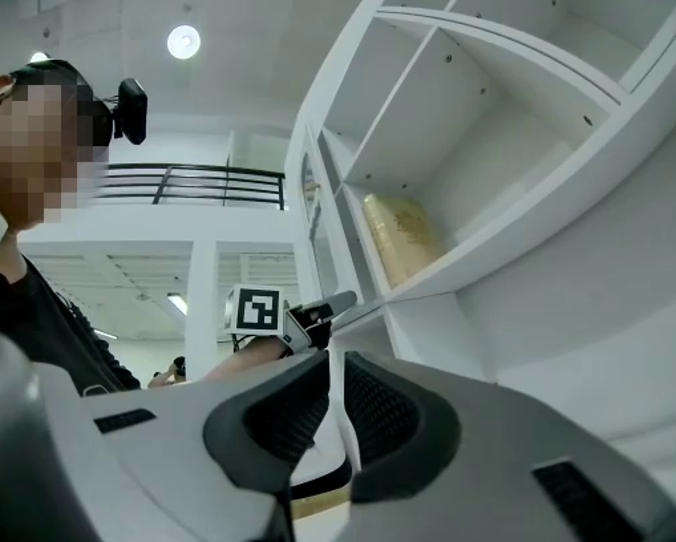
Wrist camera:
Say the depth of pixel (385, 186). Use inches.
20.7in
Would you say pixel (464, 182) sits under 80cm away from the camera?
yes
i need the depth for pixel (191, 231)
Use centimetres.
169.5cm
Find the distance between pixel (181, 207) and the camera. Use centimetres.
172.2cm
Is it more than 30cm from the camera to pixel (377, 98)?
yes
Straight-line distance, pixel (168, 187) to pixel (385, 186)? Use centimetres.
285.6cm
